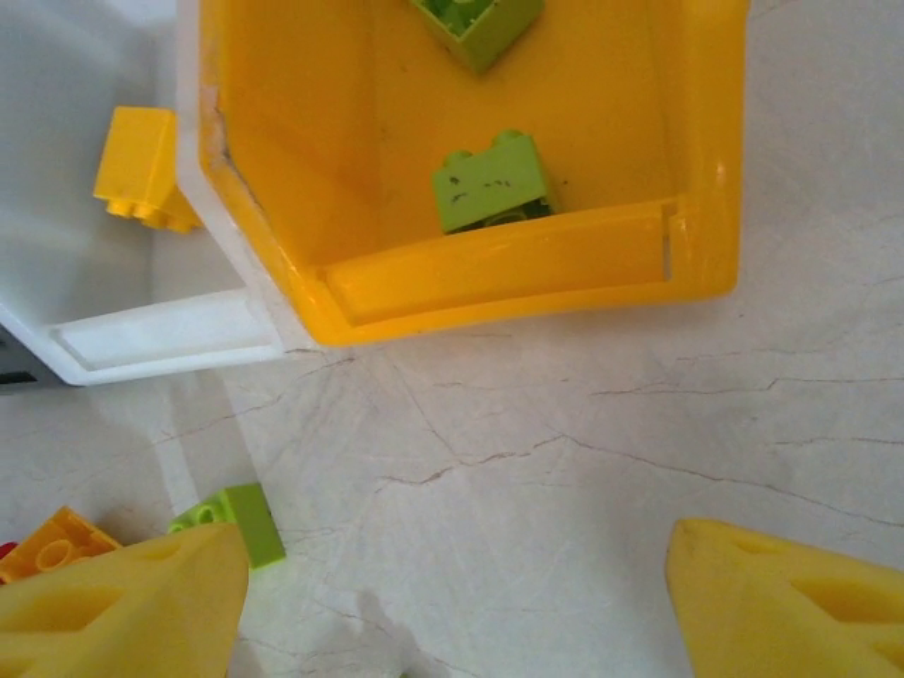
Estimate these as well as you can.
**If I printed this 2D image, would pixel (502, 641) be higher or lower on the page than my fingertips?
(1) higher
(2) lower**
2

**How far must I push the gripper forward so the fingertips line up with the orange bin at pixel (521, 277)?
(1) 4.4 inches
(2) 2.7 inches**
2

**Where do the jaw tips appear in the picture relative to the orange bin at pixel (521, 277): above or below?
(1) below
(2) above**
1

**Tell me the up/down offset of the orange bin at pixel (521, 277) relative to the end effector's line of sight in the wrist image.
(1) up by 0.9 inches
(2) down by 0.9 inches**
1

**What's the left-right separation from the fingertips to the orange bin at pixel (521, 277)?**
Right by 0.7 inches

